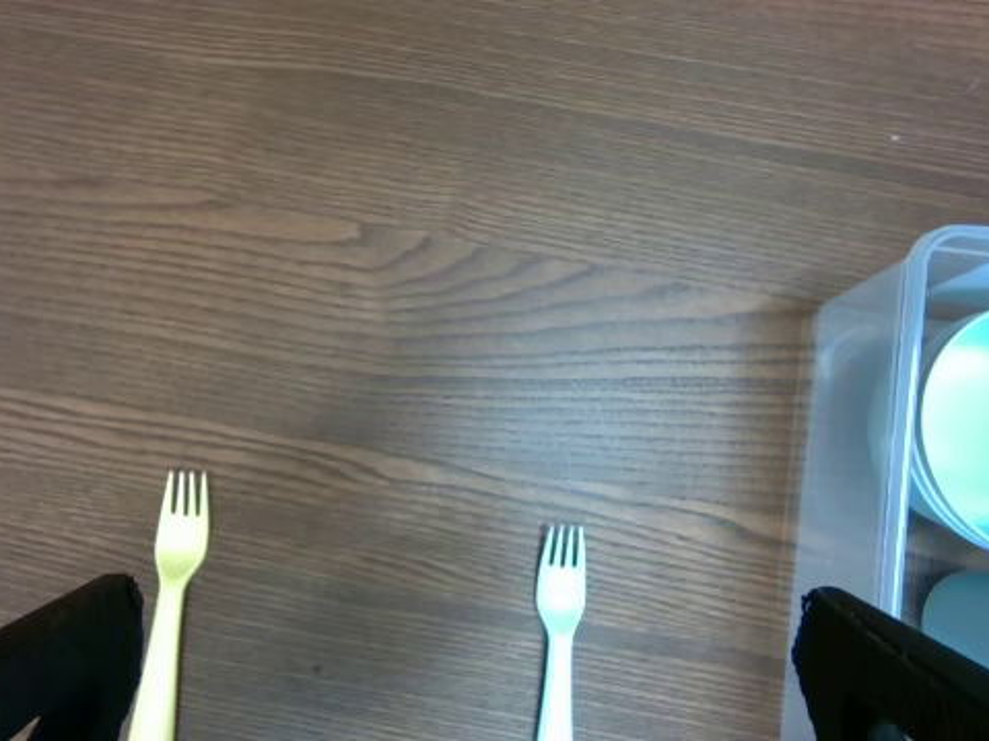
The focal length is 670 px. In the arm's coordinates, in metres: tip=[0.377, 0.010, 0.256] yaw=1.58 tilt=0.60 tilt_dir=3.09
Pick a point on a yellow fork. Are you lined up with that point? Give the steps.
Yellow fork: at (172, 597)
Going straight down, the gripper lands at: (447, 504)
Offset right in the picture ≈ -0.138 m
Offset up in the picture ≈ -0.048 m
Picture right, in the arm's axes = (cos(yaw), sin(yaw)) = (cos(1.58), sin(1.58)) = (-0.009, 1.000)
Picture up, in the arm's axes = (-sin(yaw), cos(yaw)) = (-1.000, -0.009)
Move = offset right · picture right + offset up · picture up = -0.138 · (-0.009, 1.000) + (-0.048) · (-1.000, -0.009) = (0.049, -0.138) m
New position = tip + move = (0.377, 0.010) + (0.049, -0.138) = (0.426, -0.128) m
Distance to move = √(0.049² + (-0.138)²) = 0.146 m
Lined up (within 0.02 m)? 0.146 ≥ 0.02, so no
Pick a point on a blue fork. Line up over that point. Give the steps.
Blue fork: at (559, 616)
Going straight down, the gripper lands at: (447, 504)
Offset right in the picture ≈ 0.058 m
Offset up in the picture ≈ -0.056 m
Picture right, in the arm's axes = (cos(yaw), sin(yaw)) = (cos(1.58), sin(1.58)) = (-0.009, 1.000)
Picture up, in the arm's axes = (-sin(yaw), cos(yaw)) = (-1.000, -0.009)
Move = offset right · picture right + offset up · picture up = 0.058 · (-0.009, 1.000) + (-0.056) · (-1.000, -0.009) = (0.055, 0.059) m
New position = tip + move = (0.377, 0.010) + (0.055, 0.059) = (0.432, 0.069) m
Distance to move = √(0.055² + 0.059²) = 0.081 m
Lined up before moving (within 0.02 m)? 0.081 ≥ 0.02, so no
